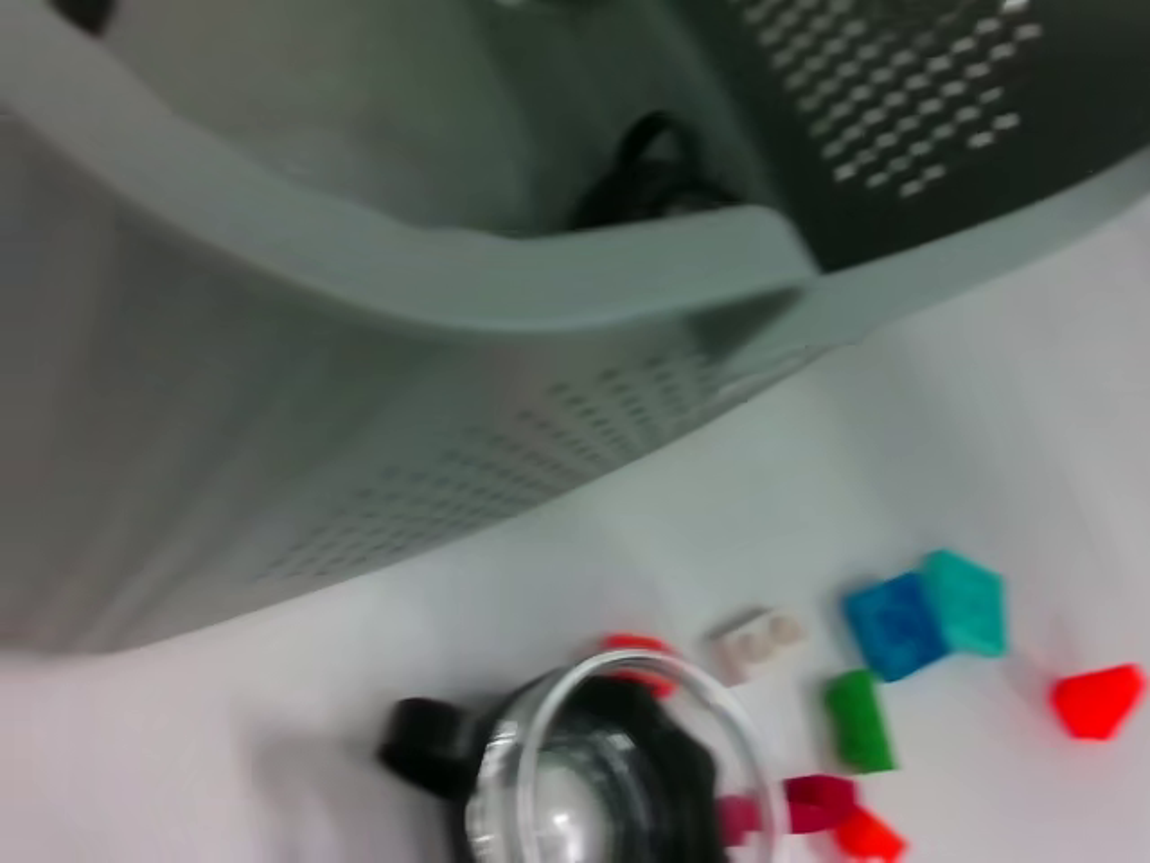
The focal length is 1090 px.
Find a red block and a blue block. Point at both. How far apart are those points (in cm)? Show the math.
Red block: at (1091, 702), depth ~ 40.8 cm
Blue block: at (892, 619), depth ~ 37.5 cm
Offset across the image ~ 9.0 cm
Depth offset = 40.8 - 37.5 = 3.3 cm
Distance = sqrt(offset across the image**2 + depth offset**2) = sqrt(9.0**2 + 3.3**2) = 9.6 cm
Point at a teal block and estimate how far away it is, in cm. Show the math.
Pixel: (967, 594)
Edge pixels: (960, 555), (971, 653)
Size in pixels = sqrt((971 - 960)**2 + (653 - 555)**2) = 99 px
Physical size ~ 3.5 cm
Distance = focal length * physical size / size in pixels = 1090 * 3.5 / 99 = 38.5 cm
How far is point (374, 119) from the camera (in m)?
0.343
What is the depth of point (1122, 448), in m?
0.522
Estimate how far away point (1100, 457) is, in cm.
50.9
